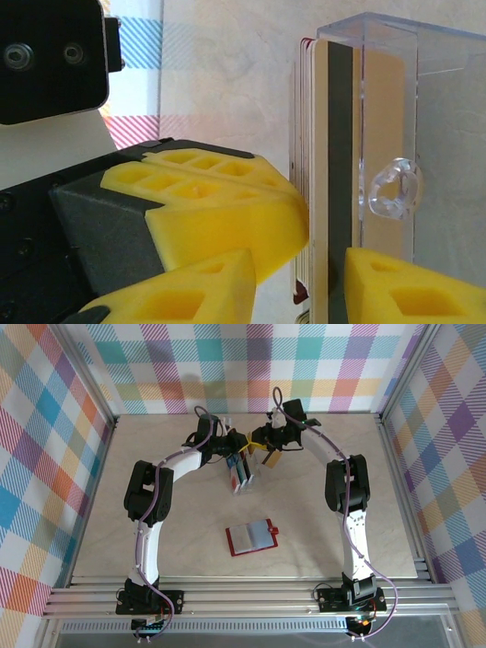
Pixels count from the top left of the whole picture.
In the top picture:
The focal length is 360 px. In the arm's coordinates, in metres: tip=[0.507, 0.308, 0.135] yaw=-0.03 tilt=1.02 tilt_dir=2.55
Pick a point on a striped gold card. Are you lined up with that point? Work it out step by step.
Striped gold card: pixel (333, 139)
Going straight down, the gripper lands at: (313, 262)
Error right in the image ≈ 0.007 m
Error up in the image ≈ 0.033 m
Image right, in the arm's axes = (cos(yaw), sin(yaw)) = (cos(-0.03), sin(-0.03)) = (1.000, -0.030)
Image up, in the arm's axes = (-sin(yaw), cos(yaw)) = (0.030, 1.000)
Move = error right · image right + error up · image up = 0.007 · (1.000, -0.030) + 0.033 · (0.030, 1.000) = (0.008, 0.033) m
Goal = tip + move = (0.507, 0.308) + (0.008, 0.033) = (0.515, 0.341) m
Distance to move = √(0.008² + 0.033²) = 0.034 m
Lined up (within 0.02 m)? 0.034 ≥ 0.02, so no
